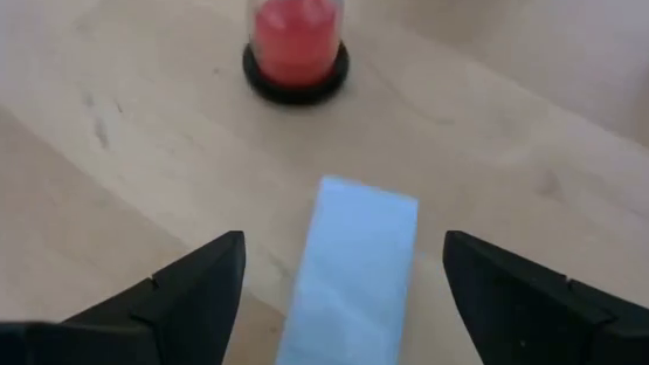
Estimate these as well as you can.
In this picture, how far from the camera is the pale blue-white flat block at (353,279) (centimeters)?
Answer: 12.1 centimeters
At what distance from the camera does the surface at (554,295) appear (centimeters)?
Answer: 6.9 centimeters
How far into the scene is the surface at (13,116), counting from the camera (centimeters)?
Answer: 15.0 centimeters
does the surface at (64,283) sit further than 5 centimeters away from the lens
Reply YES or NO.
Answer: YES
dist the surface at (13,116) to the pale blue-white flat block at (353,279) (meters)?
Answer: 0.153 meters
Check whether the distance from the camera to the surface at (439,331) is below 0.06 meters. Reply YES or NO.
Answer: NO
